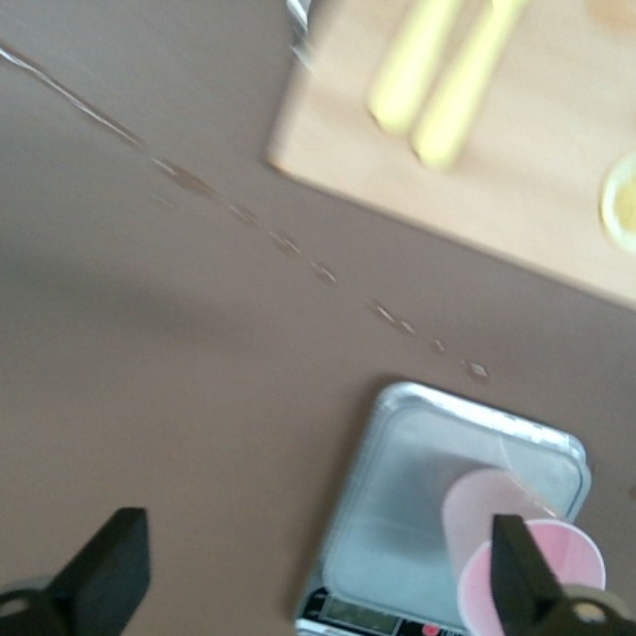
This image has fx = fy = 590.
Question: What's the lateral misalignment of the scale near (378, 600) relative to the jaws, in cm? Tell me briefly.
Answer: Estimate: 2.4 cm to the right.

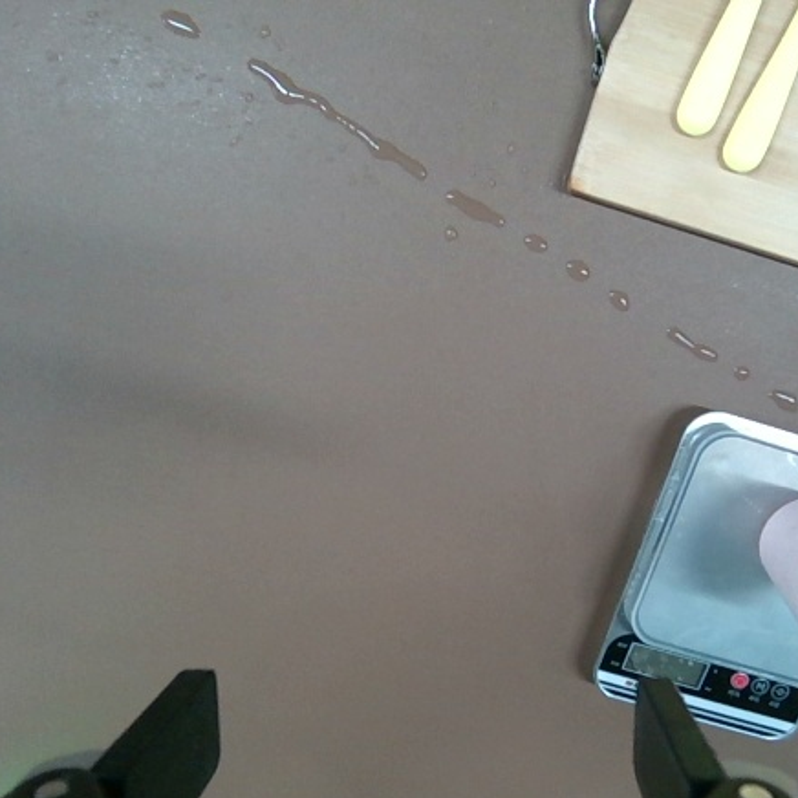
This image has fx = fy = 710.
Question: What's the lateral misalignment of the scale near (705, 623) relative to the jaws, in cm? Tell me briefly.
Answer: Estimate: 15.6 cm to the right.

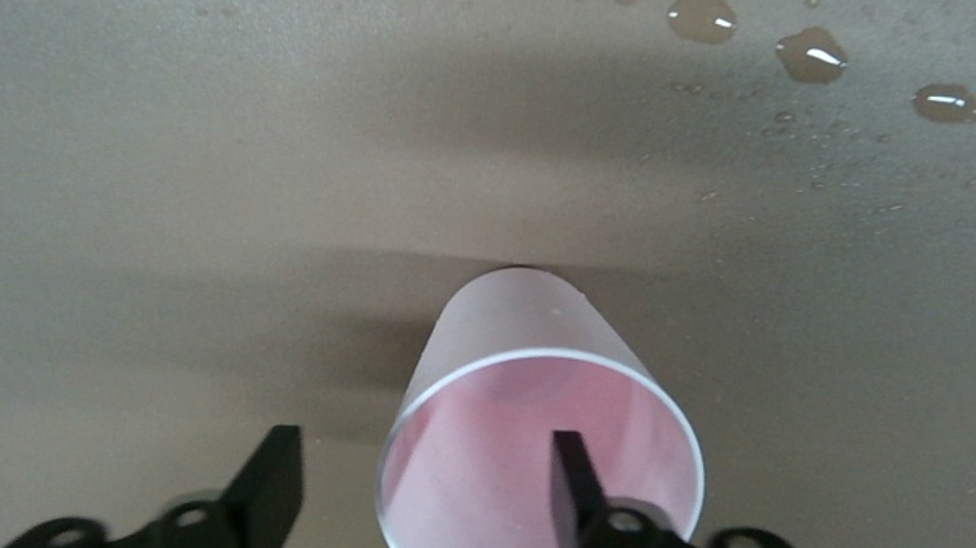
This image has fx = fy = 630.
Question: What's the lateral misalignment of the pink cup relative to the jaws, in cm? Tell me briefly.
Answer: Estimate: 0.8 cm to the right.

